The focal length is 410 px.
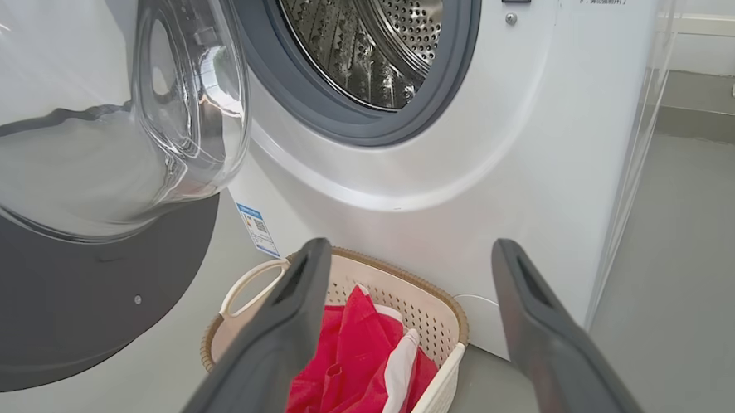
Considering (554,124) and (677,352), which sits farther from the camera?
(677,352)

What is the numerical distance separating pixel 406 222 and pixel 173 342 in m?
0.471

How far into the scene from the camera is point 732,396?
0.468 meters

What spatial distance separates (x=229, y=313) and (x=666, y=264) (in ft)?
2.261

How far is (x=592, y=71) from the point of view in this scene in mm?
279

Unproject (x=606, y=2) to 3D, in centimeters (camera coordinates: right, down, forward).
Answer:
(15.8, -13.6, 24.9)

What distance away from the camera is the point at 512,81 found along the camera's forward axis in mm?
338

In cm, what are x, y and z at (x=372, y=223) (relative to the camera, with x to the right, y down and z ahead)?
(0.8, 2.3, 54.6)

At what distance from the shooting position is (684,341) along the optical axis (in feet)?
1.763

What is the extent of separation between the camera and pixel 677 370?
50.8 cm

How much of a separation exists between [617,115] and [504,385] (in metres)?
0.398

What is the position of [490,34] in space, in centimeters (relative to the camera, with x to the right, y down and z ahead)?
(10.4, -14.5, 32.8)

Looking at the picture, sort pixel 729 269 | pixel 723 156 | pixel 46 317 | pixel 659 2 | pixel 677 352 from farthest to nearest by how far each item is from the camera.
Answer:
pixel 723 156
pixel 729 269
pixel 677 352
pixel 46 317
pixel 659 2

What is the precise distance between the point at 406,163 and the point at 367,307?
0.200m

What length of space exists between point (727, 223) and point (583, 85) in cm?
65.6

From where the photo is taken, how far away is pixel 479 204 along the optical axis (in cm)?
41.4

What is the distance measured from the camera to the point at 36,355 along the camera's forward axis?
29.1 cm

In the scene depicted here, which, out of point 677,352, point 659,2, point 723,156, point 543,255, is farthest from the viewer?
point 723,156

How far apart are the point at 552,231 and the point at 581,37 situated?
18.2 centimetres

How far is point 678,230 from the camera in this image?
2.293 feet

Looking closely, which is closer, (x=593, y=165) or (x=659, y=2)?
(x=659, y=2)

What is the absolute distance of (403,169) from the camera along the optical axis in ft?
1.583

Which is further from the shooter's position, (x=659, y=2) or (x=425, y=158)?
(x=425, y=158)
